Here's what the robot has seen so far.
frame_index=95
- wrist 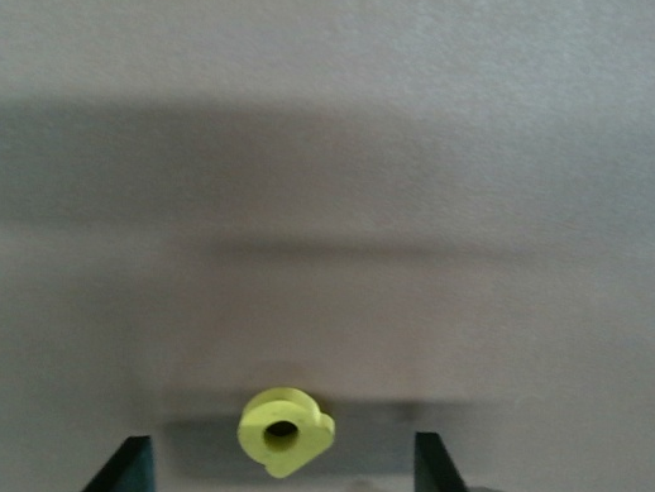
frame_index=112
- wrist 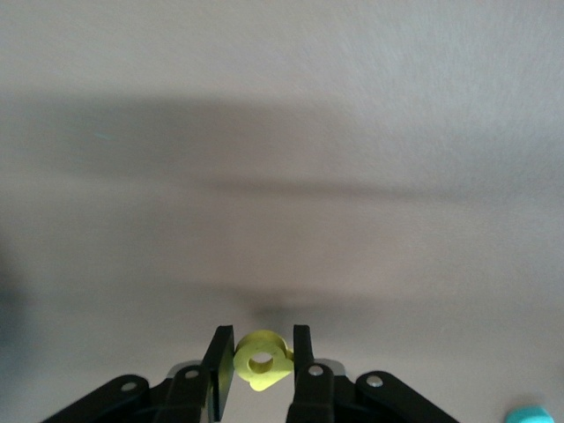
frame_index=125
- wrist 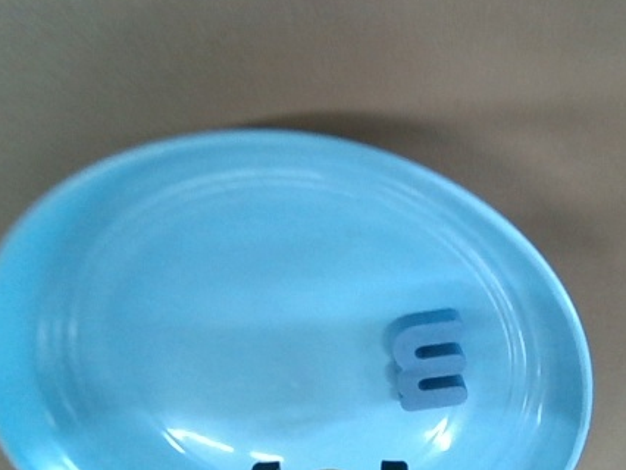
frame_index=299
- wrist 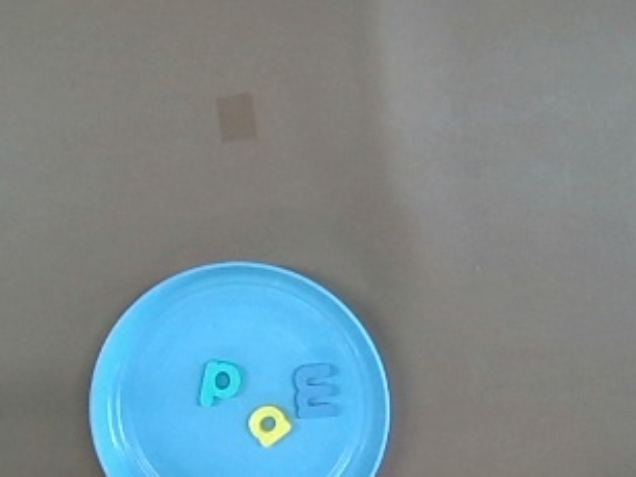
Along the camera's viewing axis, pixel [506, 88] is 21.5 inches out.
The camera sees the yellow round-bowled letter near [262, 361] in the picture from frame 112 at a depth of 6.4 inches.
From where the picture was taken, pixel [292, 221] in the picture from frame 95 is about 5.2 inches away.
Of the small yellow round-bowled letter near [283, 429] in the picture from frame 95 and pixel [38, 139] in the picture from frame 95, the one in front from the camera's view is pixel [38, 139] in the picture from frame 95.
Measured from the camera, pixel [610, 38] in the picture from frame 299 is 21.6 inches away.
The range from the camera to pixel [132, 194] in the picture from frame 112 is 6.1 inches.
